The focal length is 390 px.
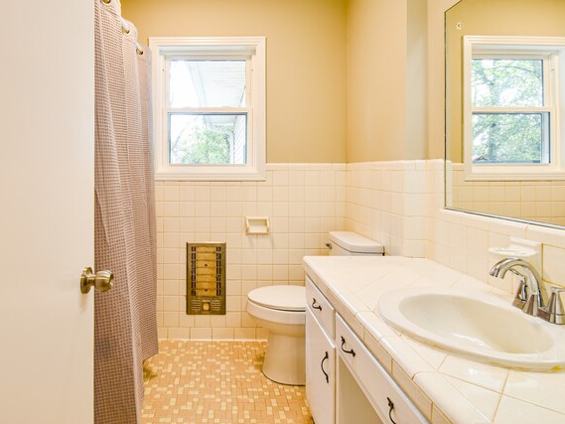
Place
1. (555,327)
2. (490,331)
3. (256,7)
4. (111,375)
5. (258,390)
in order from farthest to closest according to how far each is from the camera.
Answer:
(256,7) > (258,390) > (111,375) > (490,331) > (555,327)

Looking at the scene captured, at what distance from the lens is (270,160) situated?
276cm

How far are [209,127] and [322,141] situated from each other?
848mm

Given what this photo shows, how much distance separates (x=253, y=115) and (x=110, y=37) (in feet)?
4.23

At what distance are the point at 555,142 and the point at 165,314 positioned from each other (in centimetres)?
249

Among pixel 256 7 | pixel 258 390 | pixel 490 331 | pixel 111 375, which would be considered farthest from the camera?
pixel 256 7

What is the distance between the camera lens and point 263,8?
2.71 m

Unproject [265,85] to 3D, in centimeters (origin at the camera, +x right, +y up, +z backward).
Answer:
(-12, 90, -274)

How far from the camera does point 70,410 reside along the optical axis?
85 cm

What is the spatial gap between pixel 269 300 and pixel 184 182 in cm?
109

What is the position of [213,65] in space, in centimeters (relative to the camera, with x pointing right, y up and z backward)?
(-51, 109, -286)

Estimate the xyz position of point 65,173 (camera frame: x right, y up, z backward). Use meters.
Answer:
(-0.47, 0.08, -0.83)

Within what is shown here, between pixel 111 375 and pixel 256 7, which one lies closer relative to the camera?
pixel 111 375

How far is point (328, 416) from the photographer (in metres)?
1.44

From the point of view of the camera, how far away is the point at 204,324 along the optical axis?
2764 millimetres

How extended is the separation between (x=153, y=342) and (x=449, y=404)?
188 centimetres

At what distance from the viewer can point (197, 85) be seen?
112 inches

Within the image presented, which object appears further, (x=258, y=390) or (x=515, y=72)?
(x=258, y=390)

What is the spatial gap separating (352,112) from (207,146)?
3.54 feet

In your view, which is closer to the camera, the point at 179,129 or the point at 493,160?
the point at 493,160

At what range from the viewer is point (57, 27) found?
0.79 metres

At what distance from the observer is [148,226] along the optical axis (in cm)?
216

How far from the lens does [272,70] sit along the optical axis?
2738 millimetres
